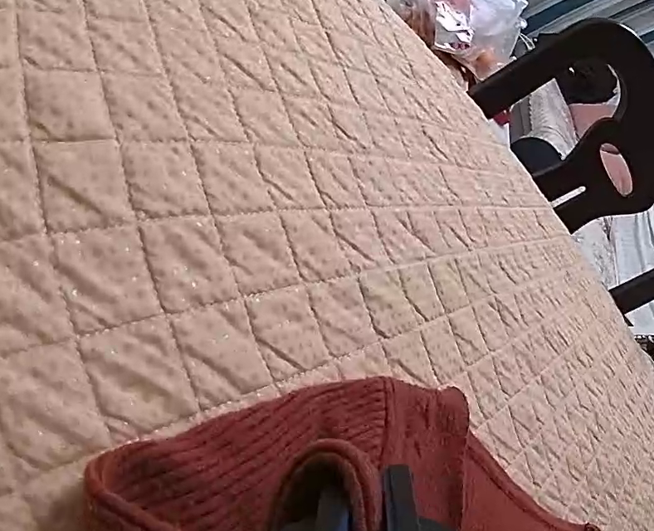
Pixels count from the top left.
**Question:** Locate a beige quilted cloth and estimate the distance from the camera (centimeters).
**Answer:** column 120, row 148, 15 centimeters

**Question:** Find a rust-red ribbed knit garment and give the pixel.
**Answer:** column 203, row 505

